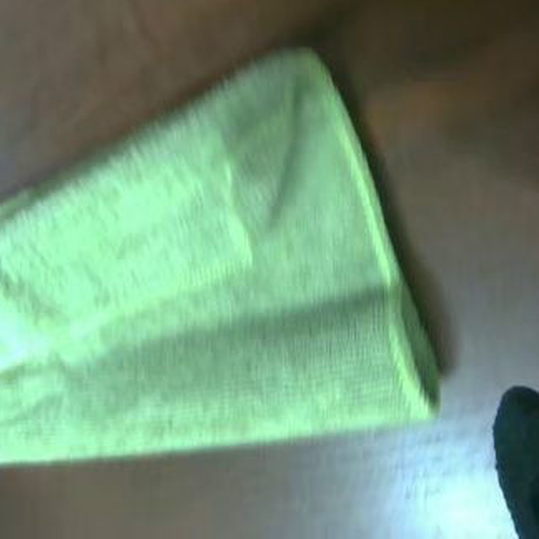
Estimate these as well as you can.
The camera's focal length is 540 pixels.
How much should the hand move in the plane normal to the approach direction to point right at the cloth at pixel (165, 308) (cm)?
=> left 2.3 cm, down 4.0 cm
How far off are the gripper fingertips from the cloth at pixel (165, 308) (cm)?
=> approx. 11.5 cm
